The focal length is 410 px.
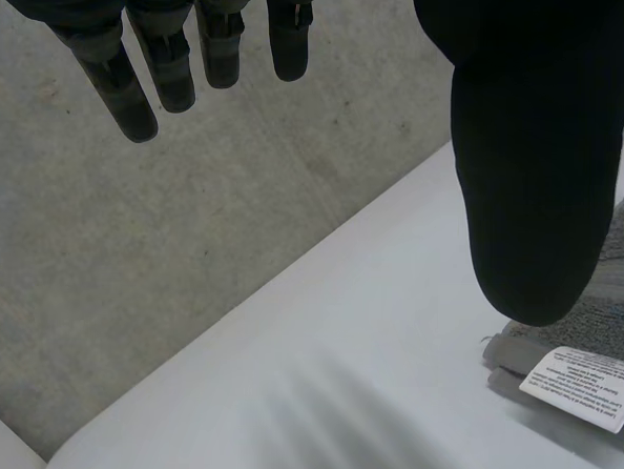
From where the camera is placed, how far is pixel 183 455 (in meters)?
0.375

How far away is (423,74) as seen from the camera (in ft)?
2.546

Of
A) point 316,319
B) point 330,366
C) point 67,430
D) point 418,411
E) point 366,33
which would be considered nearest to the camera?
point 418,411

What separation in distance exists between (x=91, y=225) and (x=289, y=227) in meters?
0.301

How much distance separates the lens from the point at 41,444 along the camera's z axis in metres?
0.579

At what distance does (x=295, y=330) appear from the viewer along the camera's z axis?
0.466 metres

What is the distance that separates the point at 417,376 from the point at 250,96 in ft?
1.703

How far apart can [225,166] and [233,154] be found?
0.024 meters

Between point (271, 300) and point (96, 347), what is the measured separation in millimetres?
271

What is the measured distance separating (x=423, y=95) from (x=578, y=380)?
0.672 m

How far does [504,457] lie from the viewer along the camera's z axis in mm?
207

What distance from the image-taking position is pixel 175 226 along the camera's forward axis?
63.0 cm

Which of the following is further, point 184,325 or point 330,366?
point 184,325

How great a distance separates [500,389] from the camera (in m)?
0.244

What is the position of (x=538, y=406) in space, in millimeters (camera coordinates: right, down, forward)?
(123, 93, 222)

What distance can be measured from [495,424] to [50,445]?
63.1cm

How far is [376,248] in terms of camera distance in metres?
0.542

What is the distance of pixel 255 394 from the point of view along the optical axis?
395mm

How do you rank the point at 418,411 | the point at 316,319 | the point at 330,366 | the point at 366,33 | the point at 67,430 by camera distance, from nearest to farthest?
the point at 418,411, the point at 330,366, the point at 316,319, the point at 67,430, the point at 366,33

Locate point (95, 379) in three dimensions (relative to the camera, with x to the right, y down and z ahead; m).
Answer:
(-0.324, 0.216, 0.603)

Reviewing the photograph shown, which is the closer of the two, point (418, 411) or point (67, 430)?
point (418, 411)

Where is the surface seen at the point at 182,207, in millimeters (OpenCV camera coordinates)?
(-200, -41, 632)

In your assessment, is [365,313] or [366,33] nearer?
[365,313]
